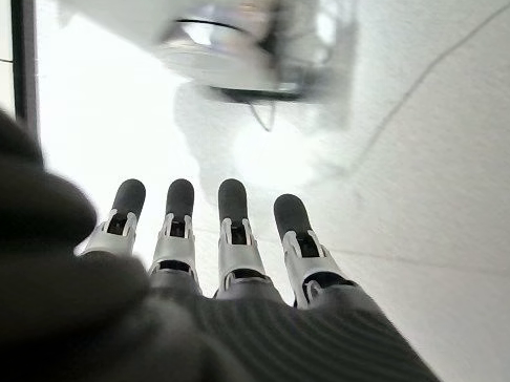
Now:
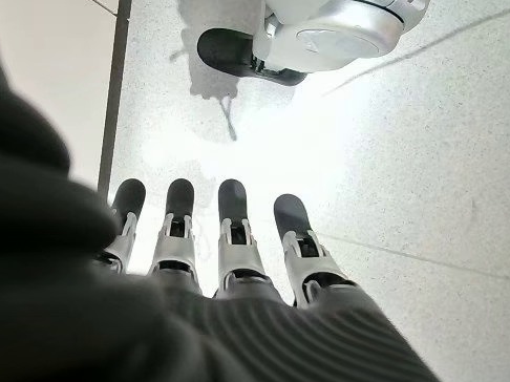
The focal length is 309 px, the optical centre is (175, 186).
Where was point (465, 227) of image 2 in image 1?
[315, 209]
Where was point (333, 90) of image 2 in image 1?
[186, 101]
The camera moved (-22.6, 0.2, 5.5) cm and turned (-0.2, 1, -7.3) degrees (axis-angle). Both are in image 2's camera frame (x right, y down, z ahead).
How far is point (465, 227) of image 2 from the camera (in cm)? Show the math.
Same point in image 1: (315, 209)
Lens distortion: small
Corrected for the turn = (315, 209) rotated by (0.2, -1, 7.3) degrees = (305, 225)
Disparity in x = 305 - 465 = -160 px
Pixels from centre = 305 - 175 = 130 px
Depth = (focal length * move right - pixels from centre * move ahead) / disparity = (309 * (-22.6) - 130 * 5.5) / (-160) = (-6983.4 - 715) / (-160) = -7698.4 / (-160) = 48.1 cm
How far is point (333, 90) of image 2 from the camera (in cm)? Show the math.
Same point in image 1: (186, 101)
Lens distortion: small
Corrected for the turn = (186, 101) rotated by (0.2, -1, 7.3) degrees = (191, 102)
Disparity in x = 191 - 333 = -142 px
Pixels from centre = 191 - 175 = 16 px
Depth = (focal length * move right - pixels from centre * move ahead) / disparity = (309 * (-22.6) - 16 * 5.5) / (-142) = (-6983.4 - 88) / (-142) = -7071.4 / (-142) = 49.8 cm
